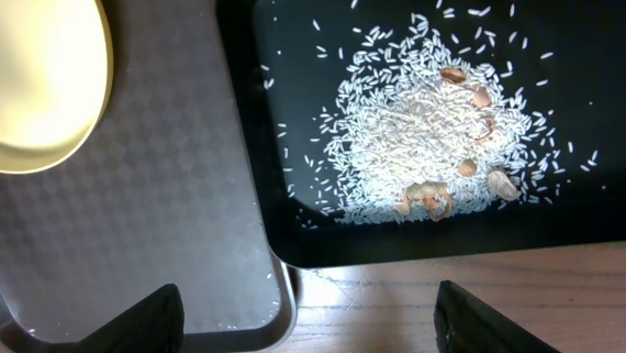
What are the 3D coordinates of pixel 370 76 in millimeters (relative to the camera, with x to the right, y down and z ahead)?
(37, -65, 235)

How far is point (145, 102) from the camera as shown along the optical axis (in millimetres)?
257

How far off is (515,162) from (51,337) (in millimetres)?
439

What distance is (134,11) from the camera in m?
0.238

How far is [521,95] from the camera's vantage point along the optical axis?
0.750 feet

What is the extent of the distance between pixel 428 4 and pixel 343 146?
10.2 centimetres

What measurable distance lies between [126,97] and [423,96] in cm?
20.9

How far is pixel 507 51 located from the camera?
222mm

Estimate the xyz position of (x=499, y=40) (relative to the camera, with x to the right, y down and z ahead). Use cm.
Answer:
(11.3, -8.3, 22.1)

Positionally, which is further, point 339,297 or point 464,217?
point 339,297

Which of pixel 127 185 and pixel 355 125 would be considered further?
pixel 127 185

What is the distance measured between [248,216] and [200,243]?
50mm

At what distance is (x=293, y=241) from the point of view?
264 millimetres

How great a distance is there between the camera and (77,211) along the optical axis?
11.47 inches

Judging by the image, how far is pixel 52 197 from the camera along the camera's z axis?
0.290m

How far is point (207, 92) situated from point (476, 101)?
18.0cm

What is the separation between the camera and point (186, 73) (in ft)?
0.811

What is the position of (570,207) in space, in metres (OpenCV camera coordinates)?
(0.177, 0.021, 0.248)

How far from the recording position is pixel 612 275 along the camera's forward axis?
10.30 inches

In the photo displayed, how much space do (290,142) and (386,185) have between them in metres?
0.074
